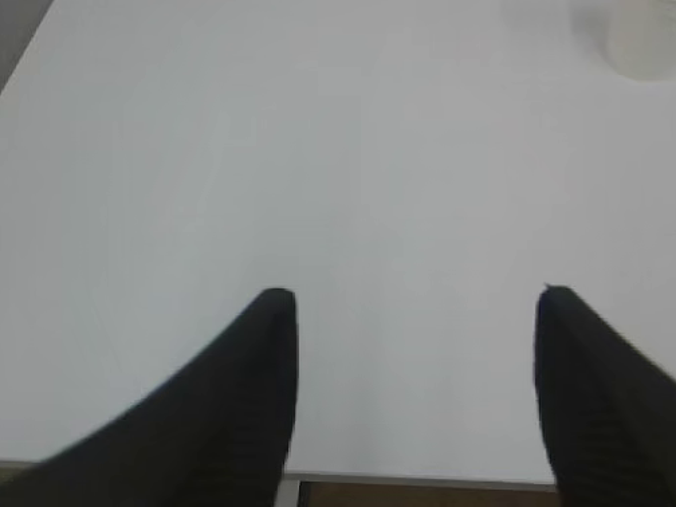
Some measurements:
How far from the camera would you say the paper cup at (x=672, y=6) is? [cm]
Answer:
roughly 41.6 cm
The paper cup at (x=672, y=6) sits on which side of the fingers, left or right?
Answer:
right
